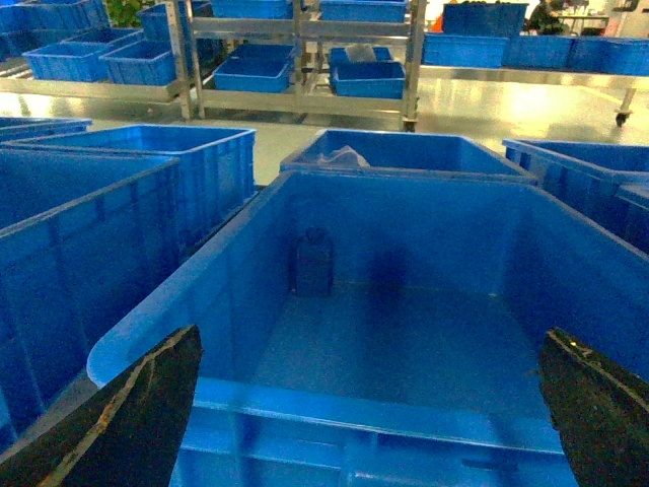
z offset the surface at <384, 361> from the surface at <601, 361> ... 0.349 m
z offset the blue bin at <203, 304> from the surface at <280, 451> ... 0.083 m
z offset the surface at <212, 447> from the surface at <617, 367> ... 0.099 m
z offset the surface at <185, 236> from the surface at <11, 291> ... 0.334 m
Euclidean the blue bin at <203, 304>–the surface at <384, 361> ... 0.236 m
